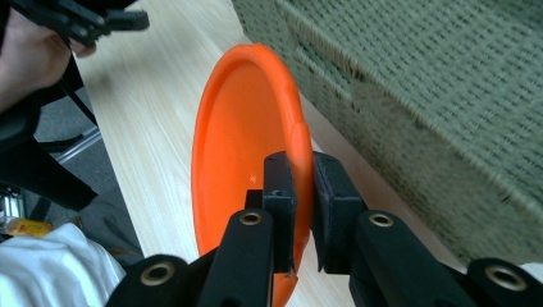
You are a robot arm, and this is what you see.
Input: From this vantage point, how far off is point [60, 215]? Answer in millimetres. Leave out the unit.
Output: 1228
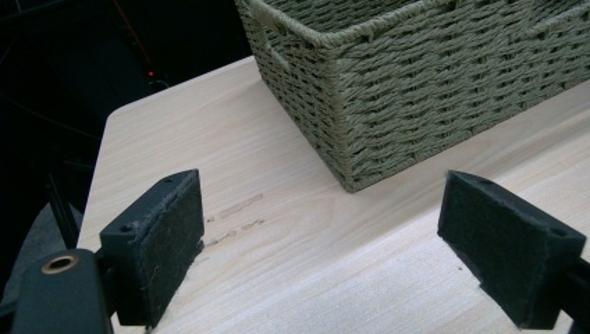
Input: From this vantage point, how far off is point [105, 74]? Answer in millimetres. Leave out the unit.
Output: 1232
